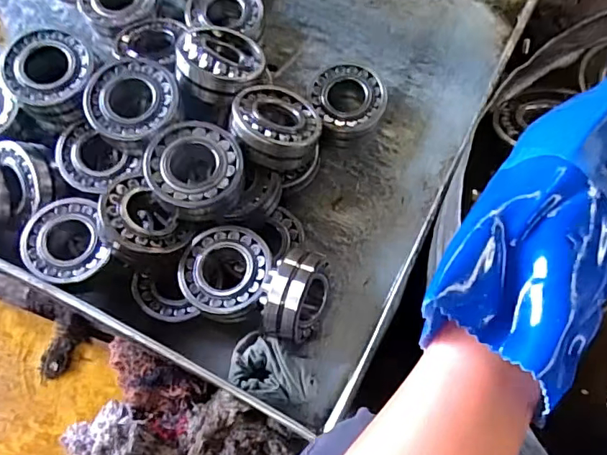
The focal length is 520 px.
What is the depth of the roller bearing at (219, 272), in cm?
64.6
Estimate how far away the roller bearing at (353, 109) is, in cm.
73.3
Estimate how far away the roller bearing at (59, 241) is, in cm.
63.7
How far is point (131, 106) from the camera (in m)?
0.632
